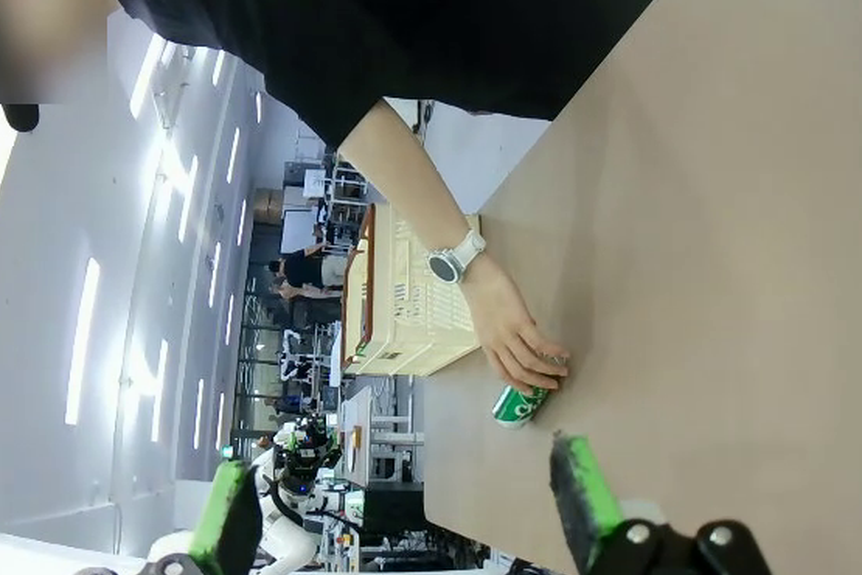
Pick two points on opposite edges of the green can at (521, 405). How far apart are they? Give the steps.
Physical span ≈ 5.0 cm
Edges: (502, 392), (533, 413)
Apparent span = √((533 - 502)² + (413 - 392)²) = 37 px
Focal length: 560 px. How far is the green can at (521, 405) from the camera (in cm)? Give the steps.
Distance = focal length · physical span / apparent span = 560 · 5.0 / 37 = 75.7 cm
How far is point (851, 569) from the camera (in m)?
0.249
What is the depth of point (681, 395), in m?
0.460
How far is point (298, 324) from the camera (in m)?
5.307
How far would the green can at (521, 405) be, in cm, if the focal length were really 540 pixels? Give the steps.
Distance = focal length · physical span / apparent span = 540 · 5.0 / 37 = 73.0 cm
